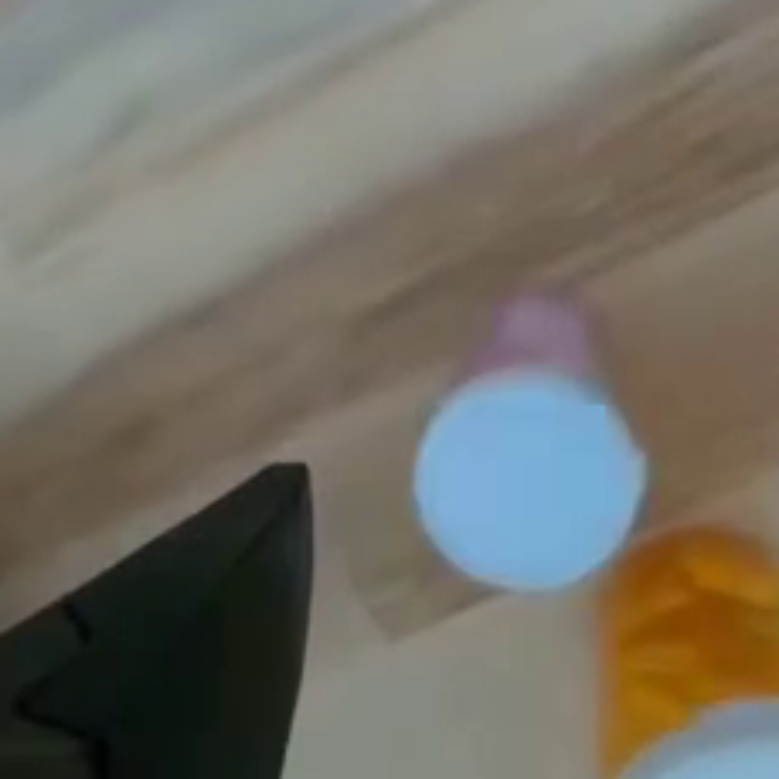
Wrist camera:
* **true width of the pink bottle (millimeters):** 26
